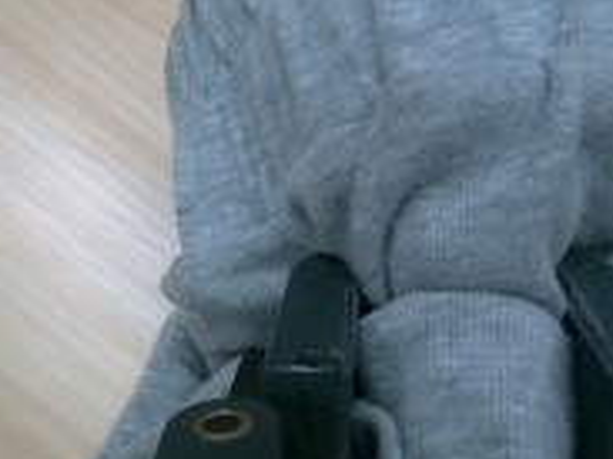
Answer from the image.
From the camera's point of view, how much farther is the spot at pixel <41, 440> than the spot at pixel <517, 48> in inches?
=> ~2.2 inches
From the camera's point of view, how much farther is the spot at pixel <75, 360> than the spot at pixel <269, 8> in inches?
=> ~2.1 inches
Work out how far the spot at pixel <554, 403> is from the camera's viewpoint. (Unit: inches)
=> ~3.0 inches
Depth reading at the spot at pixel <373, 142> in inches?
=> ~3.4 inches
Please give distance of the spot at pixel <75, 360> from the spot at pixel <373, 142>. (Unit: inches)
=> ~3.6 inches
